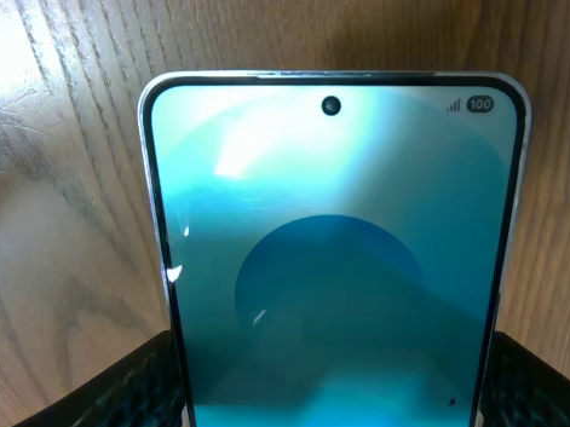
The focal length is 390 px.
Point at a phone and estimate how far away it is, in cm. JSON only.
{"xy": [333, 177], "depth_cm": 7.4}
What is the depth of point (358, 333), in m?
0.084
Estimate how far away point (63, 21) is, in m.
0.153
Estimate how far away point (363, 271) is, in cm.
8.0
